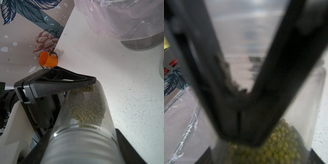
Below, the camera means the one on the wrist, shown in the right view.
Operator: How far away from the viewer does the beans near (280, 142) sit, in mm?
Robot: 83 millimetres
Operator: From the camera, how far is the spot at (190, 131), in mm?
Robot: 180 millimetres
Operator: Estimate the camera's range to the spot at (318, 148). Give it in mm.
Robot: 248 millimetres
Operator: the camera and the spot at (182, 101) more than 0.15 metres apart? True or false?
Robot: True
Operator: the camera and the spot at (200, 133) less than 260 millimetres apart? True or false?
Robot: True
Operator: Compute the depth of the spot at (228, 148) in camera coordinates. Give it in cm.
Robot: 8.0 centimetres
